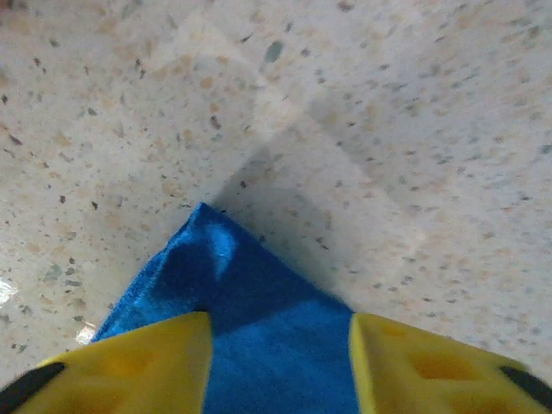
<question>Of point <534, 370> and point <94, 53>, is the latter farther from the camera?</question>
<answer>Nope.</answer>
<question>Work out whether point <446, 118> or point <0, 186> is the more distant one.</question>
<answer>Point <446, 118> is further away.</answer>
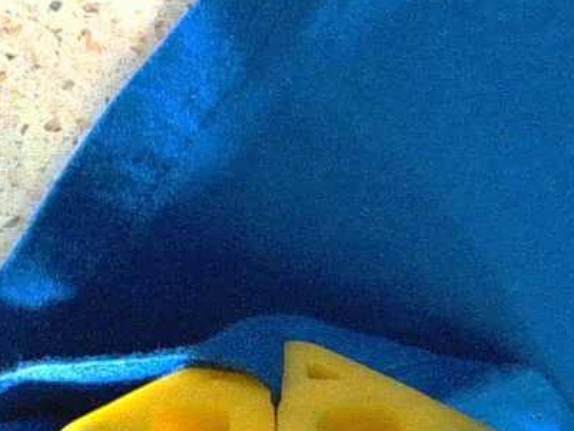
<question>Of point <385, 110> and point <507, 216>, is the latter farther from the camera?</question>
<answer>Yep.</answer>
